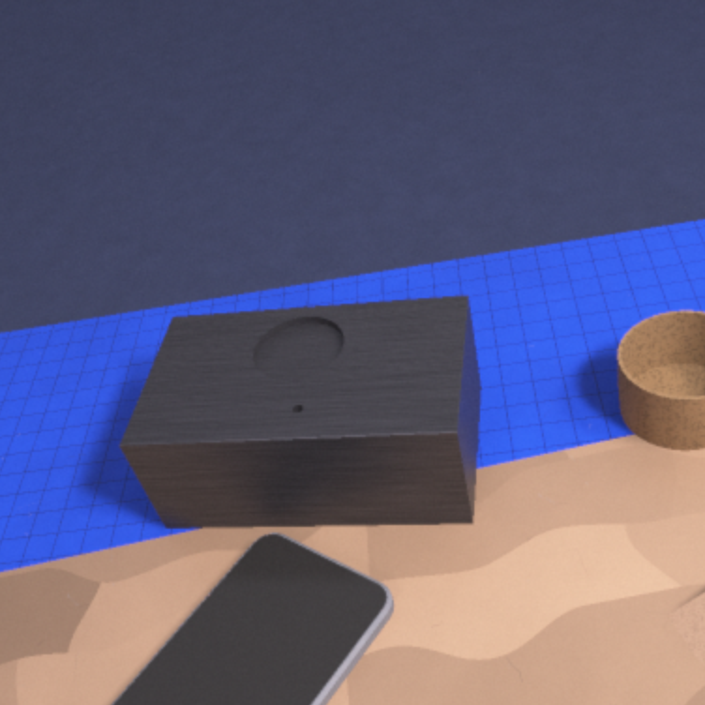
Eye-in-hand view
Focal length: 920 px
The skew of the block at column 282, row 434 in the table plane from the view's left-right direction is 8°.
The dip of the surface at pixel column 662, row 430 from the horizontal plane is 87°.
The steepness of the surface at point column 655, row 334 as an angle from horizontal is 89°.
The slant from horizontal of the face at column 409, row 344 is 0°.
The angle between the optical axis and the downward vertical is 50°.
